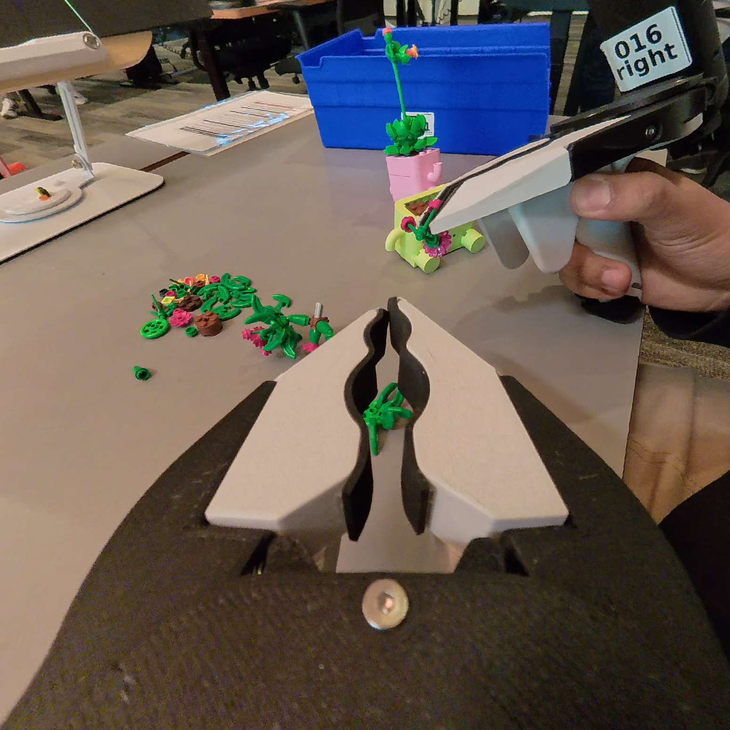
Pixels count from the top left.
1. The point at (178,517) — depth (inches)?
2.7 inches.
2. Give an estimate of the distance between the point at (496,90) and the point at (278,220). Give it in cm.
27.3 centimetres.
